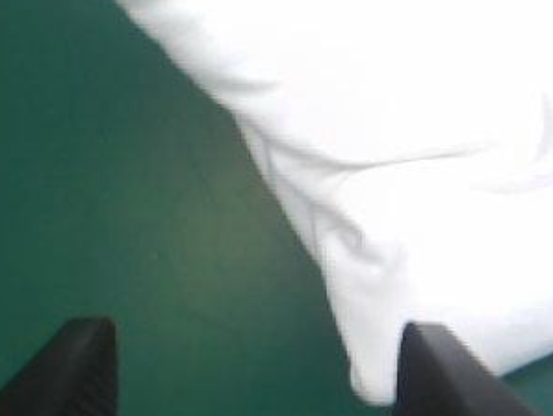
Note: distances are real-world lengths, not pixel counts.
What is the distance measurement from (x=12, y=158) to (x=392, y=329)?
171mm

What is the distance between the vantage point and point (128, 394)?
300mm

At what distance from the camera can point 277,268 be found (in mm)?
289

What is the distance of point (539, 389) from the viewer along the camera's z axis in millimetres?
248

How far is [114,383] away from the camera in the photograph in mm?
121

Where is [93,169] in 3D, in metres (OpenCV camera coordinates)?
(-0.066, -0.014, 0.329)

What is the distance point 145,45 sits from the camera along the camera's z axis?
333 millimetres

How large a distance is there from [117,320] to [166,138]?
0.211ft

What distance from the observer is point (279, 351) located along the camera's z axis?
0.281 m

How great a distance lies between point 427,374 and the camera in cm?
10.5

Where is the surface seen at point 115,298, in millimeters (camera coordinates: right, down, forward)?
(-54, 30, 312)

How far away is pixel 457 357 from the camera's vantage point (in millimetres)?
109

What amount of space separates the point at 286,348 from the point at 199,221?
5.3 cm

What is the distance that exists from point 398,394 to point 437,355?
1.3 centimetres

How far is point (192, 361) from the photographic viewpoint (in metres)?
0.293

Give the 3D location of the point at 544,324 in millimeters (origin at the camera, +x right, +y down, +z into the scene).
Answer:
(68, 29, 239)
